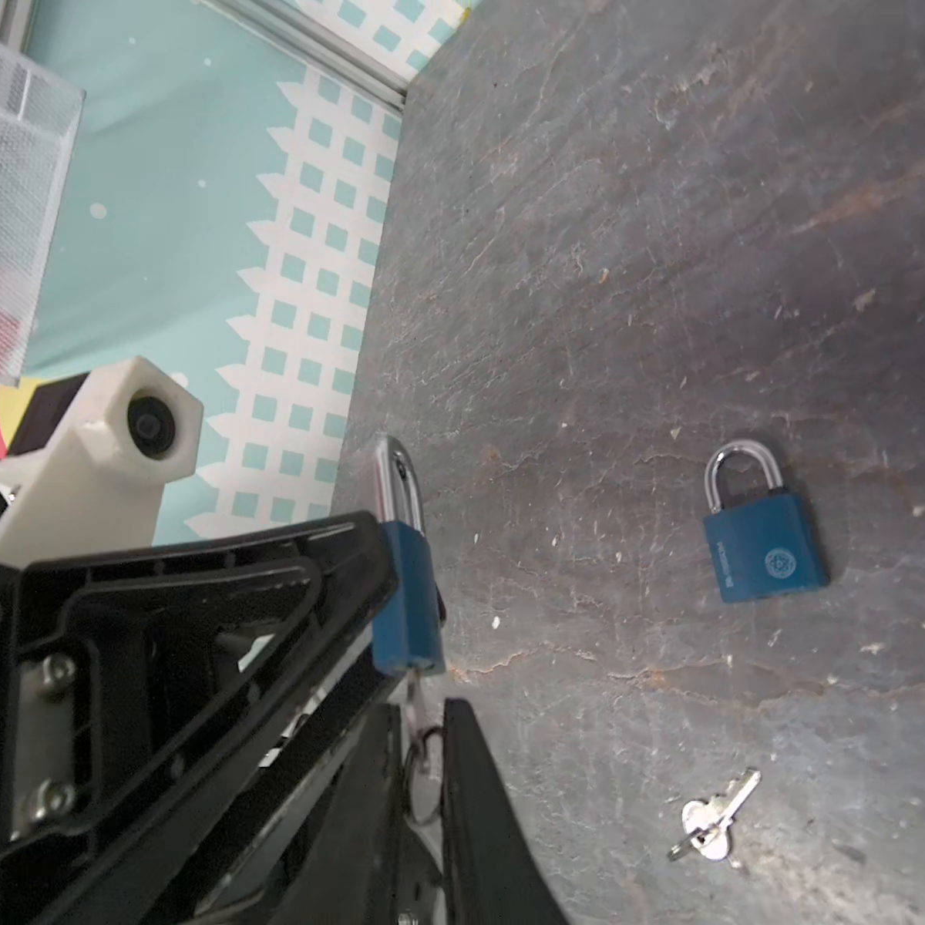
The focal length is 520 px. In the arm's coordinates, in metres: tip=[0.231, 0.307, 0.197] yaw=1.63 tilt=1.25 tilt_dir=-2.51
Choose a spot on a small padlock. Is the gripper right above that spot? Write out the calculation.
Small padlock: pixel (762, 547)
Spot straight below the gripper: (862, 722)
Error right in the picture: about -0.009 m
Error up in the picture: about 0.059 m
Picture right, in the arm's axes = (cos(yaw), sin(yaw)) = (cos(1.63), sin(1.63)) = (-0.059, 0.998)
Picture up, in the arm's axes = (-sin(yaw), cos(yaw)) = (-0.998, -0.059)
Move = error right * picture right + error up * picture up = -0.009 * (-0.059, 0.998) + 0.059 * (-0.998, -0.059) = (-0.058, -0.012) m
Goal = tip + move = (0.231, 0.307) + (-0.058, -0.012) = (0.173, 0.295) m
Length of the move = sqrt((-0.058)^2 + (-0.012)^2) = 0.059 m
Lined up (within 0.02 m)? 0.059 >= 0.02, so no
